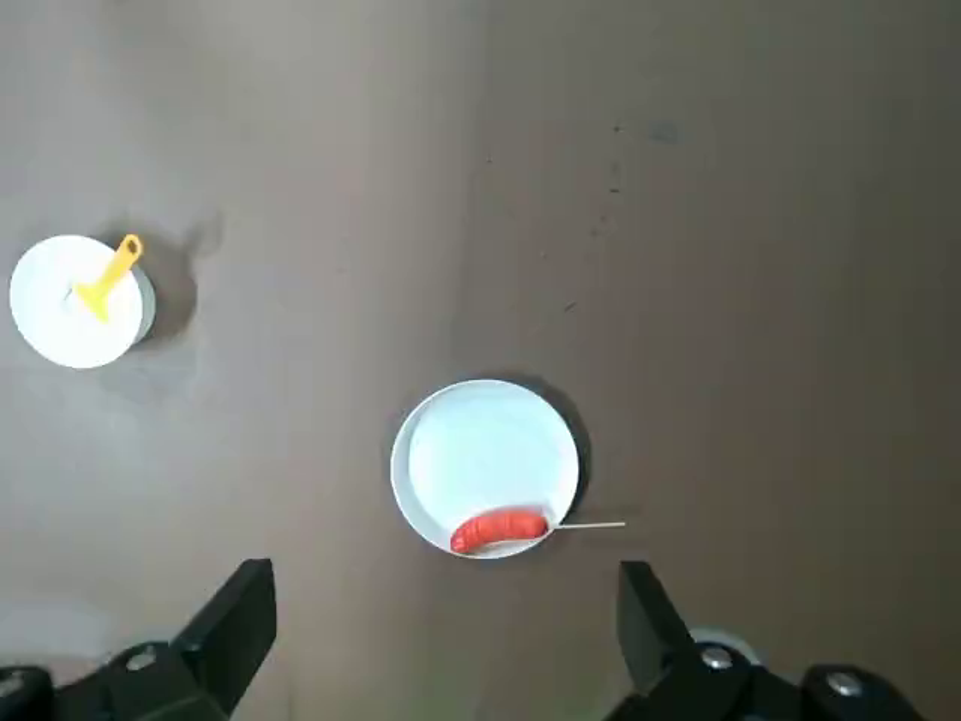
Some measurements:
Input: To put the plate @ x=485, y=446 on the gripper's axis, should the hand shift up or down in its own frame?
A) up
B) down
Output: B
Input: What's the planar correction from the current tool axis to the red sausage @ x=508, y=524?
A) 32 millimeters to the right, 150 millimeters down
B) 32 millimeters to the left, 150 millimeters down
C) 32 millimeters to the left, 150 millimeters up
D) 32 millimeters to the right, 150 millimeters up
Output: A
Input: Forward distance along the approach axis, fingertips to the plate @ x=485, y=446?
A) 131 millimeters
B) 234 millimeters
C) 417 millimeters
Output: C
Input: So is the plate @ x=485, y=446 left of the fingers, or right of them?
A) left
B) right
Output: B
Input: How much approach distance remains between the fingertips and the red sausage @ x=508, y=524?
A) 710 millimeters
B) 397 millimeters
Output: B
